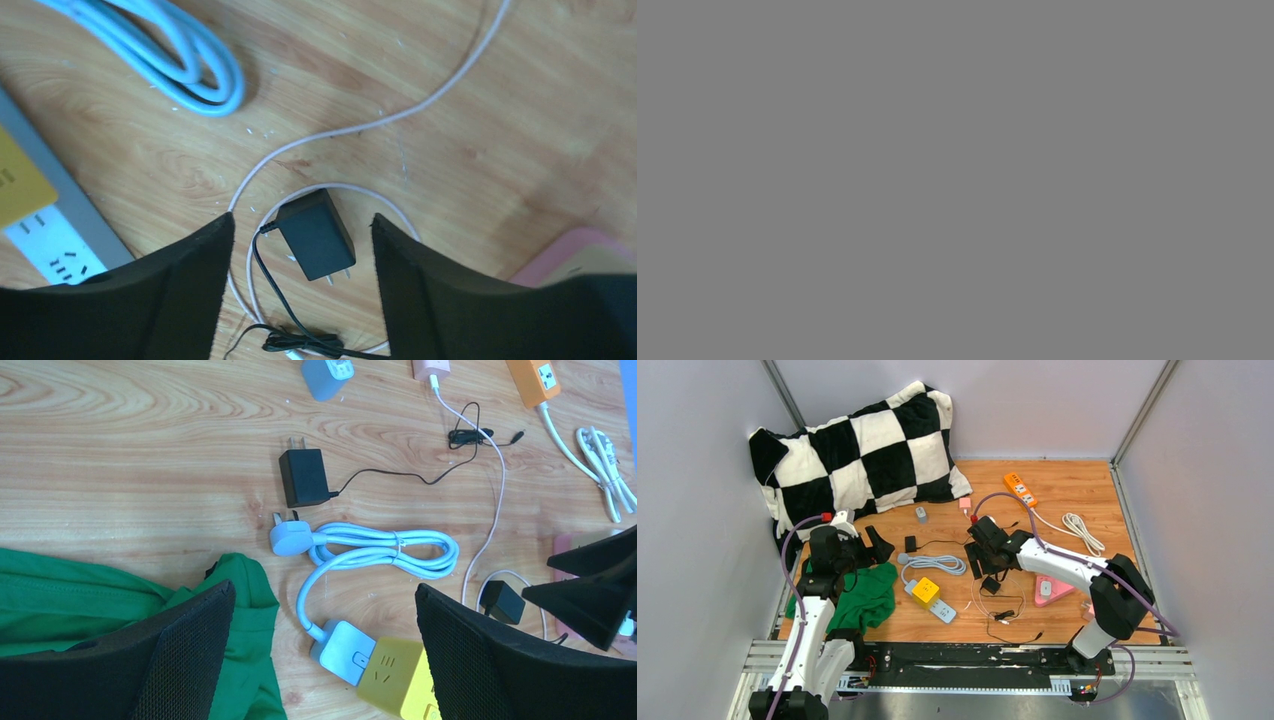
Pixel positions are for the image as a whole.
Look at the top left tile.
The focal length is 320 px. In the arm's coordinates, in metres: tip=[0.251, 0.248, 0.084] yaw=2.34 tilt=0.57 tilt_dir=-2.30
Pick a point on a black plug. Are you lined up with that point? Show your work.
Black plug: pixel (319, 244)
Spot straight below the gripper: (312, 177)
Offset right in the picture: about 0.007 m
Offset up in the picture: about -0.036 m
Picture right, in the arm's axes = (cos(yaw), sin(yaw)) = (cos(2.34), sin(2.34)) = (-0.696, 0.718)
Picture up, in the arm's axes = (-sin(yaw), cos(yaw)) = (-0.718, -0.696)
Move = offset right * picture right + offset up * picture up = 0.007 * (-0.696, 0.718) + (-0.036) * (-0.718, -0.696) = (0.021, 0.030) m
Target = tip + move = (0.251, 0.248) + (0.021, 0.030) = (0.272, 0.278) m
Distance to move = sqrt(0.021^2 + 0.030^2) = 0.037 m
Lined up (within 0.02 m)? 0.037 >= 0.02, so no
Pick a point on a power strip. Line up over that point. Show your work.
Power strip: pixel (53, 240)
Spot straight below the gripper: (312, 177)
Offset right in the picture: about -0.165 m
Offset up in the picture: about -0.037 m
Picture right, in the arm's axes = (cos(yaw), sin(yaw)) = (cos(2.34), sin(2.34)) = (-0.696, 0.718)
Picture up, in the arm's axes = (-sin(yaw), cos(yaw)) = (-0.718, -0.696)
Move = offset right * picture right + offset up * picture up = -0.165 * (-0.696, 0.718) + (-0.037) * (-0.718, -0.696) = (0.141, -0.093) m
Target = tip + move = (0.251, 0.248) + (0.141, -0.093) = (0.392, 0.155) m
Distance to move = sqrt(0.141^2 + (-0.093)^2) = 0.169 m
Lined up before moving (within 0.02 m)? 0.169 >= 0.02, so no
